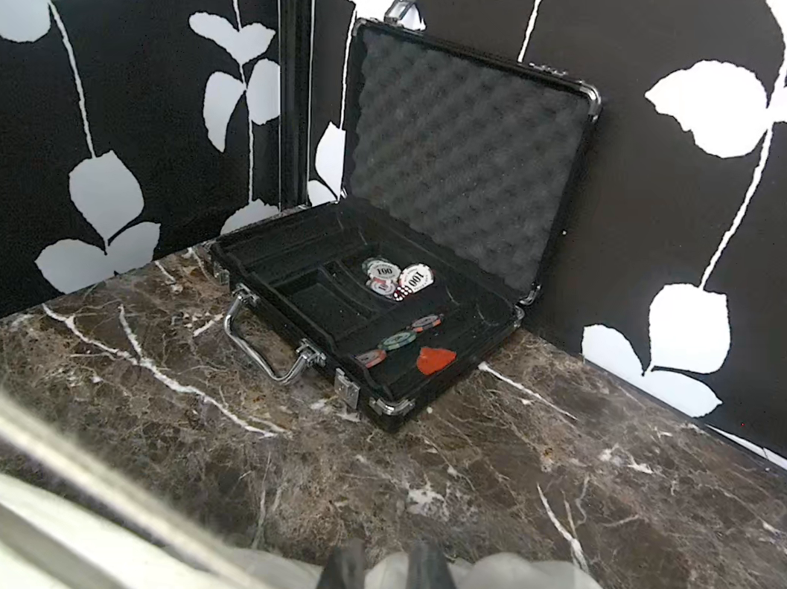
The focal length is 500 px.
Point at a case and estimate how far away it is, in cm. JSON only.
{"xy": [465, 126], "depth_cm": 54.2}
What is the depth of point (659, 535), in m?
0.371
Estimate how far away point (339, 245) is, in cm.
57.1
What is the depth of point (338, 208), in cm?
63.1
